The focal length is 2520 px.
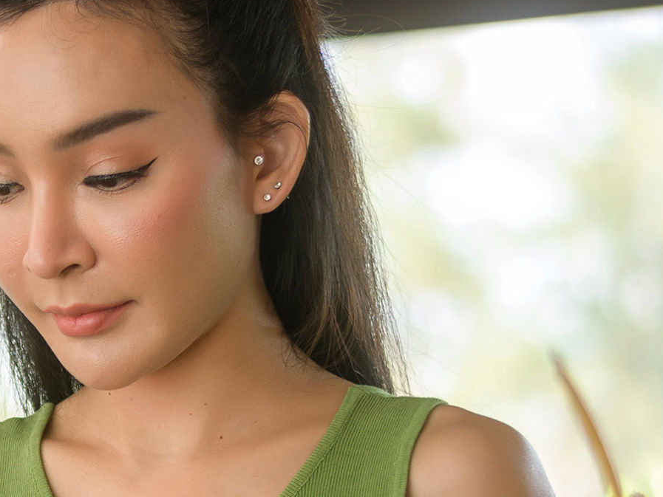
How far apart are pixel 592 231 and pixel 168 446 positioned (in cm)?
389

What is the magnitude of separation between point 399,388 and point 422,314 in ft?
8.17

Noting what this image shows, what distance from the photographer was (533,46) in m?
4.98

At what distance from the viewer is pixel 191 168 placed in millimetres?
1147

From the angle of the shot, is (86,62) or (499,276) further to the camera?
(499,276)

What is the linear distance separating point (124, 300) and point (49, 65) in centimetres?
11

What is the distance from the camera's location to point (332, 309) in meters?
1.28

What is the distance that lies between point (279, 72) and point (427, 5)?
48.1 inches

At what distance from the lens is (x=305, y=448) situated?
122 centimetres

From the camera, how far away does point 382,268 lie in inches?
53.4

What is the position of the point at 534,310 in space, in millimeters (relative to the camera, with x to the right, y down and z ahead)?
(392, 124, 5064)

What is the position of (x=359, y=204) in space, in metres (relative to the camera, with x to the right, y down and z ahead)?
(0.01, -0.02, 1.29)

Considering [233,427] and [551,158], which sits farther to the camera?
[551,158]

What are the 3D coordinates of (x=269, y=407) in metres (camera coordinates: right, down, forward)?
(-0.03, 0.08, 1.25)

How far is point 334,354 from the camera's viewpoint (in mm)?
1293

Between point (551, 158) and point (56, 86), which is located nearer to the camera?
point (56, 86)

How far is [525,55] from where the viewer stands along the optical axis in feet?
16.5

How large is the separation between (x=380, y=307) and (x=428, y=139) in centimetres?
379

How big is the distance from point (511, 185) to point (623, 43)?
2.12 ft

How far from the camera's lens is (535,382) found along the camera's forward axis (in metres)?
4.89

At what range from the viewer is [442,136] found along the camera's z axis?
5.09 m
